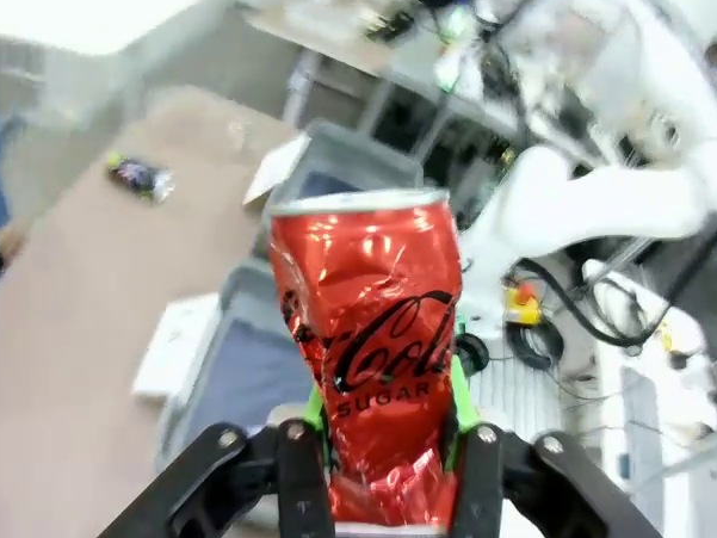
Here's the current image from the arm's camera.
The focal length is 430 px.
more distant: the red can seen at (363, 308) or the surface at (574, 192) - the surface at (574, 192)
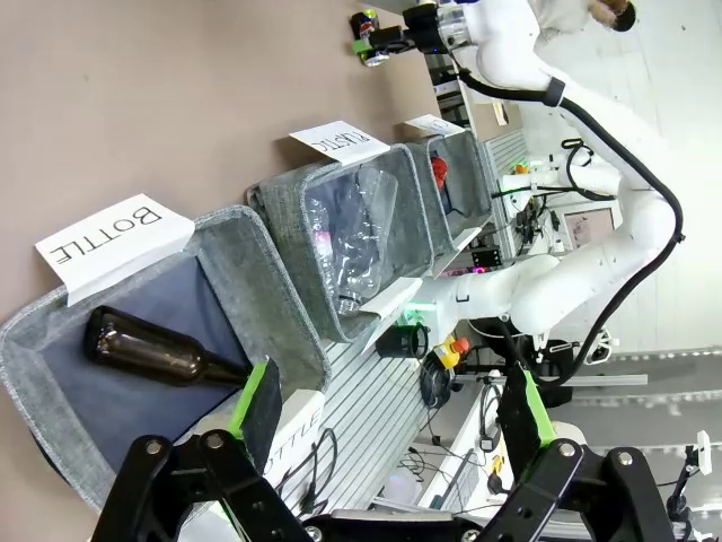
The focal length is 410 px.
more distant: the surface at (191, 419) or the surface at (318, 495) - the surface at (318, 495)
